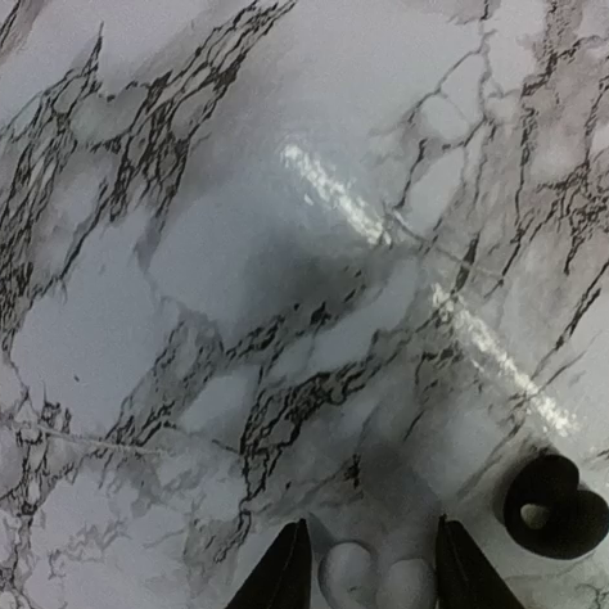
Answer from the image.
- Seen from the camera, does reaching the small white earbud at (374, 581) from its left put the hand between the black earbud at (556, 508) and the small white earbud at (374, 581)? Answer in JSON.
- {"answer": "no"}
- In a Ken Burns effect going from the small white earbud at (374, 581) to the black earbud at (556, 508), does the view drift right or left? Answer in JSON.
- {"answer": "right"}
